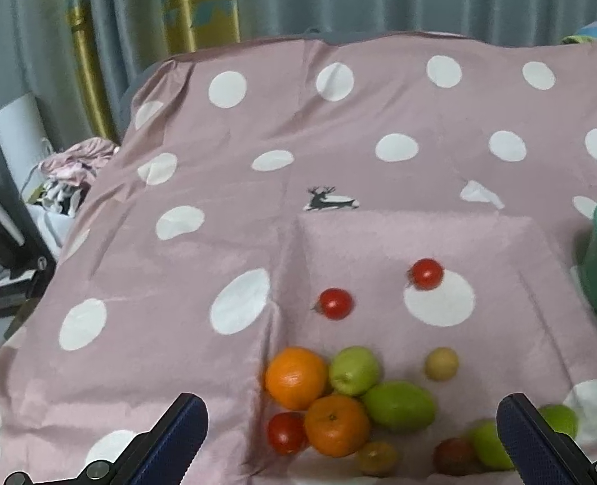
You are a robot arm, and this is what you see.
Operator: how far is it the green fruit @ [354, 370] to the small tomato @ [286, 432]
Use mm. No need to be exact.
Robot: ~63 mm
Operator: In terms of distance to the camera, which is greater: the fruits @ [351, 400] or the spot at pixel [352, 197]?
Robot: The spot at pixel [352, 197]
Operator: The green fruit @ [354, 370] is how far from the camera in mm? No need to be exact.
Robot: ~223 mm
